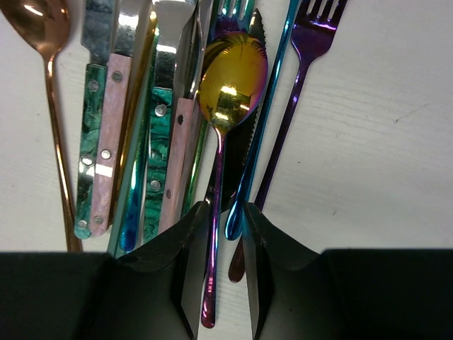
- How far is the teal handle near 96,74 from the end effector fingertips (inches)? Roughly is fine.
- 4 inches
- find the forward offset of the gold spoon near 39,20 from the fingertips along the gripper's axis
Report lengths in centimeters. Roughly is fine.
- 7 centimeters
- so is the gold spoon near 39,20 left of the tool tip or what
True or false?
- true
